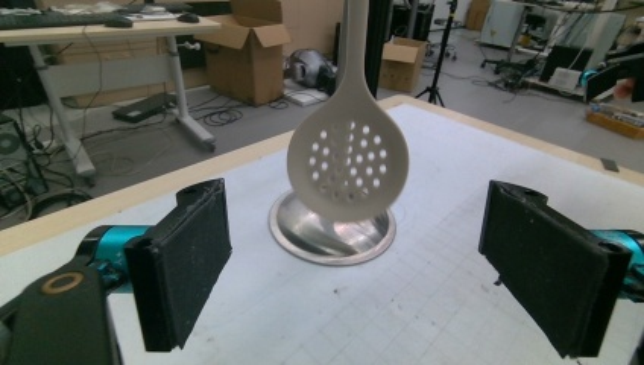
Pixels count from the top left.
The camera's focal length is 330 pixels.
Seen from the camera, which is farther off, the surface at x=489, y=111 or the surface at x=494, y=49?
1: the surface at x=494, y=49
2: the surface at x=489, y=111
1
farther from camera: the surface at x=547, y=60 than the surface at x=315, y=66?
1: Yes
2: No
1
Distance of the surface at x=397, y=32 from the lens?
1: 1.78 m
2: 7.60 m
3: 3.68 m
3
